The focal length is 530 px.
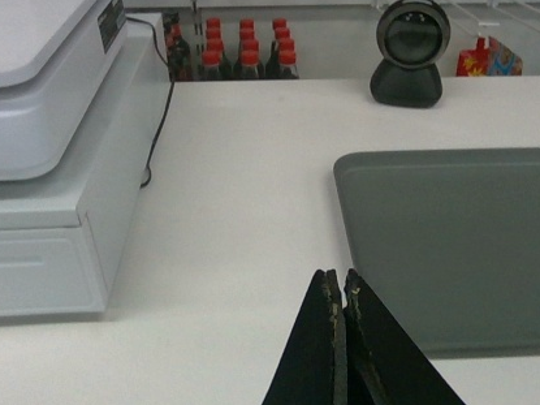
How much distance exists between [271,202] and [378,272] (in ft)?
0.45

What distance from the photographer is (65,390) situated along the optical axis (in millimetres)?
355

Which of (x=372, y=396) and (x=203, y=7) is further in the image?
(x=203, y=7)

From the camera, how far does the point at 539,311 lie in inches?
15.62

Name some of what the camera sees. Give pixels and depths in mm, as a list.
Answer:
- tray (522, 245): 457 mm

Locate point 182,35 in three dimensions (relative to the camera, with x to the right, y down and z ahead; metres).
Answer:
(-0.192, -0.369, 1.144)

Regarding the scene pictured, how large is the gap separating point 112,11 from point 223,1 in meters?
0.67

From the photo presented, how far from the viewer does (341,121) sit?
657mm

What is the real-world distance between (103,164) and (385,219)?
0.25 m

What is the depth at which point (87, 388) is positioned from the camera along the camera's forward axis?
356 mm

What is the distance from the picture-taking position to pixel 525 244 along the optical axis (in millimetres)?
457

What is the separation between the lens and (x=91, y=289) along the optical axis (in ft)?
1.23

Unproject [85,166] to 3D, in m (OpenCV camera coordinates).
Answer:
(-0.130, -0.026, 0.372)

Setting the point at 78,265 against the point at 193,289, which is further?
the point at 193,289

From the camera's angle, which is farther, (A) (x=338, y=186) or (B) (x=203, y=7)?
(B) (x=203, y=7)

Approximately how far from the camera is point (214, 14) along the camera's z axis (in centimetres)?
112.4

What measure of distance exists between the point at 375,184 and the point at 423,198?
1.99 inches

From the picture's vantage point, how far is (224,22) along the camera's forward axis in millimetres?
1130
